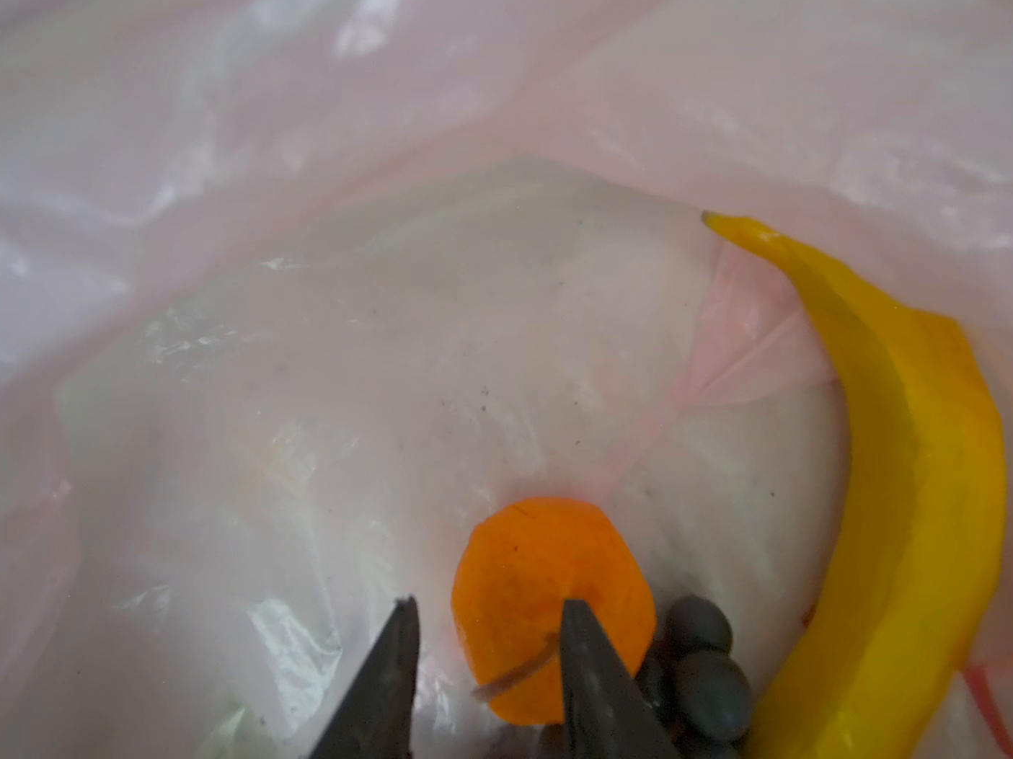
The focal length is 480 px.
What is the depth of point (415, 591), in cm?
15.7
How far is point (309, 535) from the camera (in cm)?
16.2
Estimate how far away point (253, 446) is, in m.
0.169
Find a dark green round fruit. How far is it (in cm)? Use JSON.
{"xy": [712, 685], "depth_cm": 12.3}
